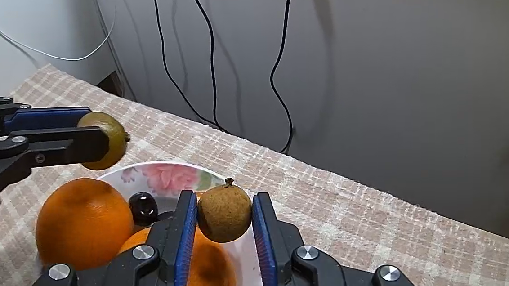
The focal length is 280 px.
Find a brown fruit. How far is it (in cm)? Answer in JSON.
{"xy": [225, 206], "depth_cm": 11.6}
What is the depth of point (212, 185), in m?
0.198
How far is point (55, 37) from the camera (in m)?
0.479
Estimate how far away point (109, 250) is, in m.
0.145
